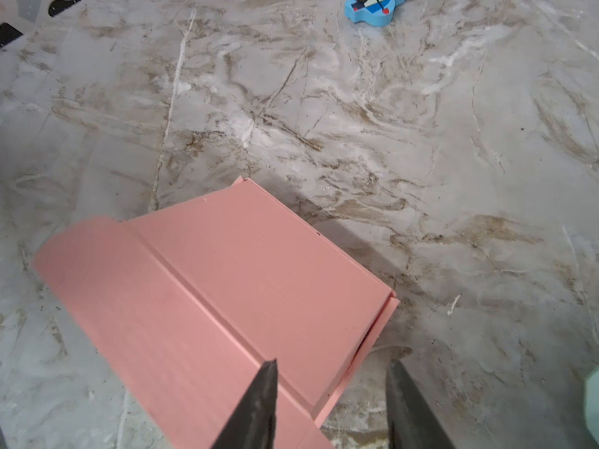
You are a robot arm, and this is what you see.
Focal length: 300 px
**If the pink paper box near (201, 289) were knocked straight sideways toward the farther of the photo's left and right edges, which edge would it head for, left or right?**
Right.

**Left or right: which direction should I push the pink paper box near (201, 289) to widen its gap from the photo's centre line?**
Left.

